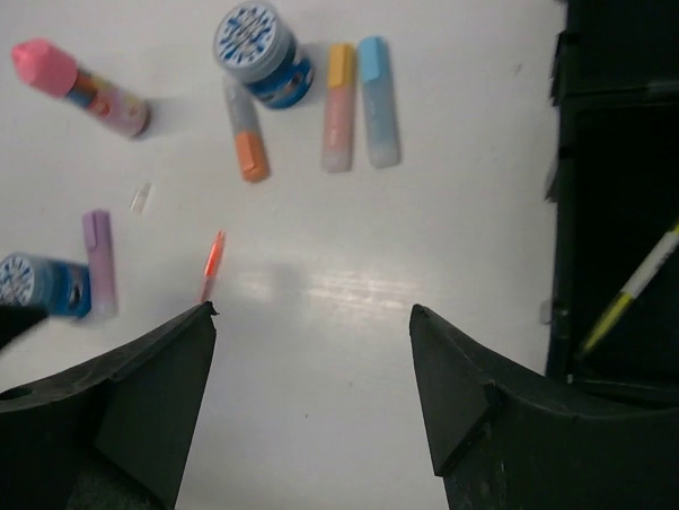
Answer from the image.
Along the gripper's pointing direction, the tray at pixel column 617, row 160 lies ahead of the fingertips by 169 mm.
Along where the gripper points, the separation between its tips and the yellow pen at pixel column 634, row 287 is 86 mm.
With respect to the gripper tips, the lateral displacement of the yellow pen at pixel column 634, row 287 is 201 mm to the right.
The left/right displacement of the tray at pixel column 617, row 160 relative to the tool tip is 206 mm to the right.
